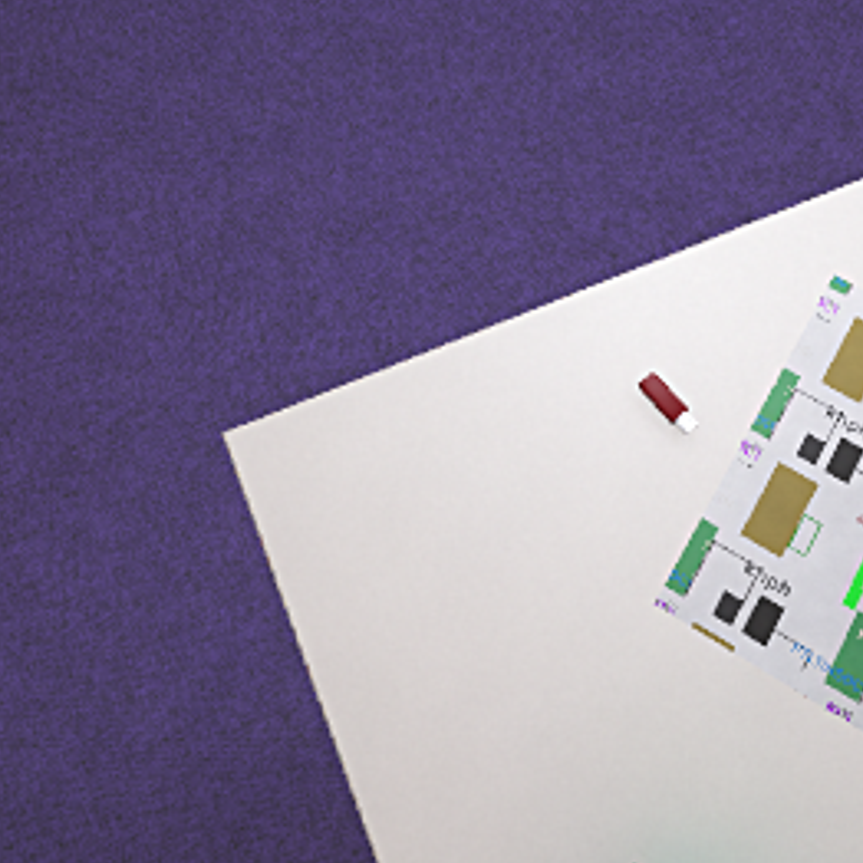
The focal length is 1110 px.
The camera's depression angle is 74°.
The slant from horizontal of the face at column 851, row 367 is 0°.
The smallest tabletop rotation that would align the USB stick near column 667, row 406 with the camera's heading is 34°.
